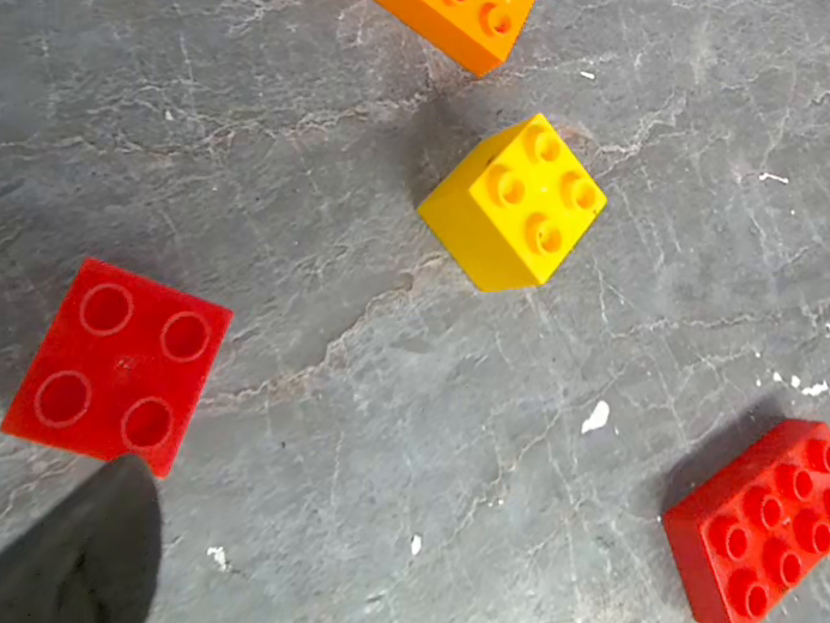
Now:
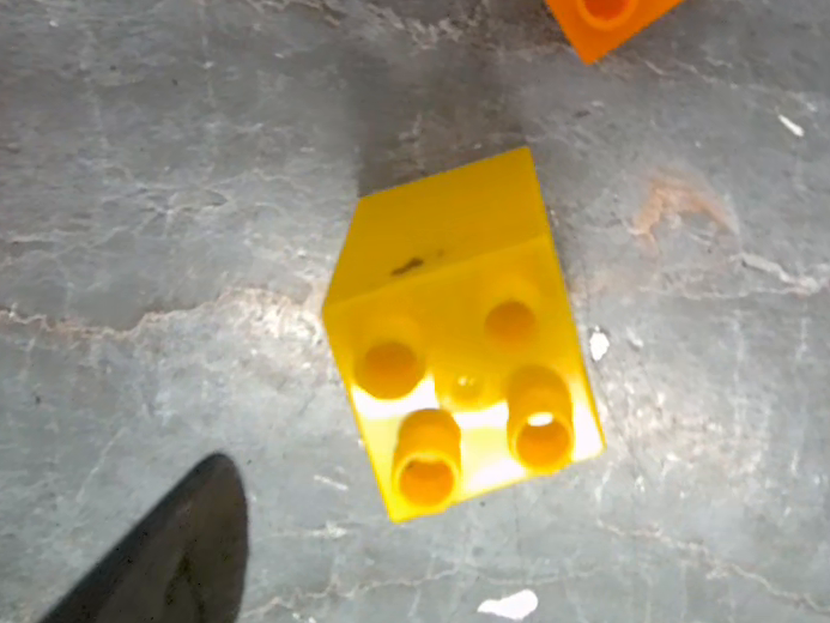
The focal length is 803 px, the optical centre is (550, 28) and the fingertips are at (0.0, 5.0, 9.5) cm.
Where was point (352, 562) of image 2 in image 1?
[505, 444]
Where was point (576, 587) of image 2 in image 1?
[622, 384]
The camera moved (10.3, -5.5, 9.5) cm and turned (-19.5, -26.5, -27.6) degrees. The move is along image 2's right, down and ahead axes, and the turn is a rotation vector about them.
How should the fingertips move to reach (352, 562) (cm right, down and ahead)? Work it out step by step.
Match in image 1: (505, 444)
Lens distortion: small
Without the rotation = (505, 444) rotated by (19.5, 26.5, 27.6) degrees = (749, 177)
Disparity in x = 749 - 352 = 397 px
Pixels from centre = 749 - 550 = 199 px
Depth = (focal length · move right - pixels from centre · move ahead) / disparity = (803 · 10.3 - 199 · 9.5) / 397 = (8270.9 - 1890.5) / 397 = 6380.4 / 397 = 16.1 cm
Right of the camera ≈ -4.0 cm
Down from the camera ≈ 10.0 cm
Offset = (right, down, depth) - fingertips = (-4.0, 10.0, 16.1) - (0.0, 5.0, 9.5) = (-4.0, 5.0, 6.6) cm
Between the fingers? no
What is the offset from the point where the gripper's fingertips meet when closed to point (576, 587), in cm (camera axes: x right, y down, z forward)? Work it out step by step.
Match in image 1: (622, 384)
Lens distortion: small
Without the rotation = (622, 384) rotated by (19.5, 26.5, 27.6) degrees = (879, 199)
Disparity in y = 199 - 587 = -388 px
Pixels from centre = 199 - 28 = 171 px
Depth = (focal length · move down - pixels from centre · move ahead) / disparity = (803 · (-5.5) - 171 · 9.5) / (-388) = (-4416.5 - 1624.5) / (-388) = -6041 / (-388) = 15.6 cm
Right of the camera ≈ 0.5 cm
Down from the camera ≈ 10.2 cm
Offset = (right, down, depth) - fingertips = (0.5, 10.2, 15.6) - (0.0, 5.0, 9.5) = (0.5, 5.2, 6.1) cm
Between the fingers? no
